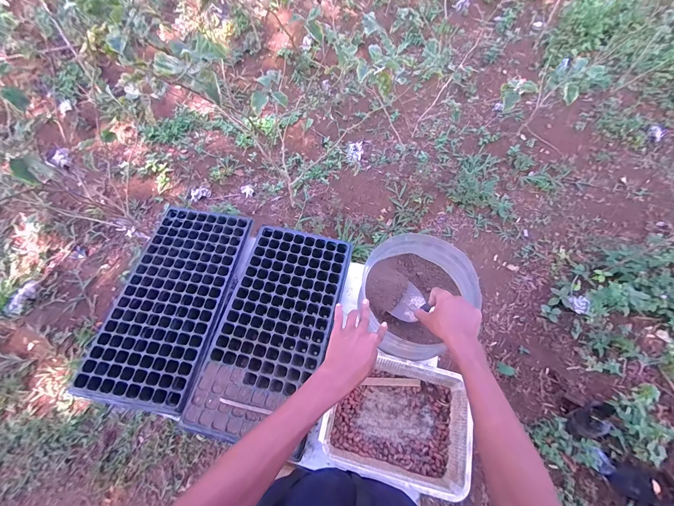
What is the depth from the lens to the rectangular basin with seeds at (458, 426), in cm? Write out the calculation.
Edges: (322, 420), (471, 463)
Actual span parallel to the image plane ≈ 33.3 cm
Span in pixels = √((471 − 322)² + (463 − 420)²) = 155 px
Focal length ≈ 300 px
Distance from the camera = focal length × actual span / span in pixels = 300 × 33.3 / 155 = 64.5 cm
